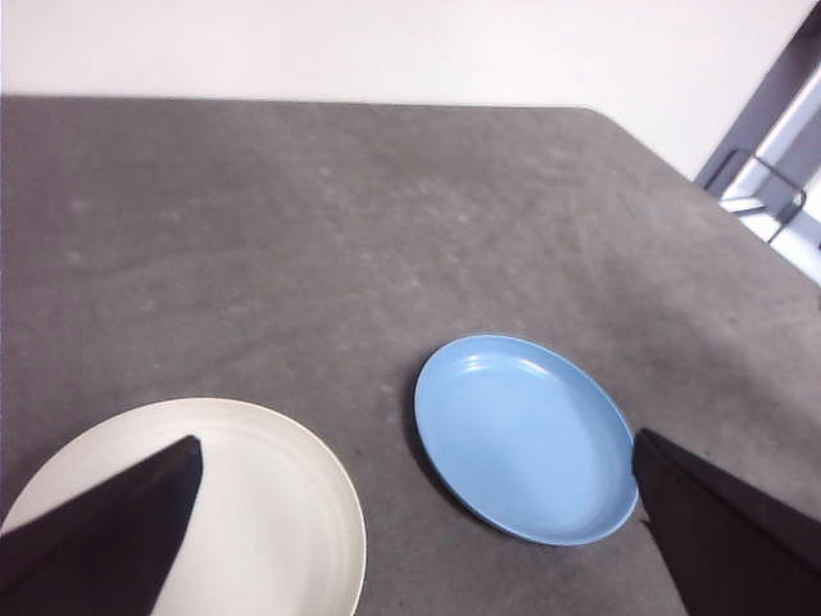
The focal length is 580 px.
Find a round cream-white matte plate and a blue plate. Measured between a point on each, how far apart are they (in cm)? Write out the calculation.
Round cream-white matte plate: at (275, 538), depth ~ 38.2 cm
Blue plate: at (529, 442), depth ~ 50.2 cm
Difference across the image ~ 19.2 cm
Depth difference = 50.2 - 38.2 = 12.0 cm
Total distance = sqrt(difference across the image**2 + depth difference**2) = sqrt(19.2**2 + 12.0**2) = 22.6 cm
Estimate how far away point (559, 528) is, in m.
0.447
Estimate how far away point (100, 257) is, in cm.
50.6
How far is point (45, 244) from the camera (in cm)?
49.6
